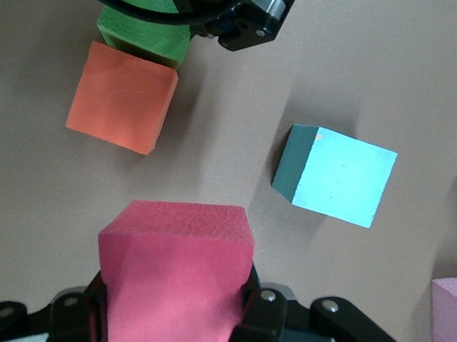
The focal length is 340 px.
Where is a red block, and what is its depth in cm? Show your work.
Location: (176, 259)
Endpoints: (102, 275), (248, 275)
Size in the image = 248 − 102 = 146 px
True size ≈ 5.3 cm
Depth = focal length × true size ÷ size in the image = 340 × 5.3 ÷ 146 = 12.3 cm
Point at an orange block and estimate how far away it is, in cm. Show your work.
Location: (124, 93)
Endpoints: (79, 83), (165, 114)
Size in the image = √((165 − 79)² + (114 − 83)²) = 91 px
True size ≈ 6.1 cm
Depth = focal length × true size ÷ size in the image = 340 × 6.1 ÷ 91 = 22.8 cm
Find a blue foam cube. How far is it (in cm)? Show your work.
Location: (333, 174)
Endpoints: (281, 157), (382, 191)
Size in the image = √((382 − 281)² + (191 − 157)²) = 107 px
True size ≈ 8.0 cm
Depth = focal length × true size ÷ size in the image = 340 × 8.0 ÷ 107 = 25.4 cm
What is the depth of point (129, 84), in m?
0.226
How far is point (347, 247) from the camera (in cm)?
30.5
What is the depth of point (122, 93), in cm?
22.7
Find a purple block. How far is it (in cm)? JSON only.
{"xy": [454, 294], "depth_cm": 28.4}
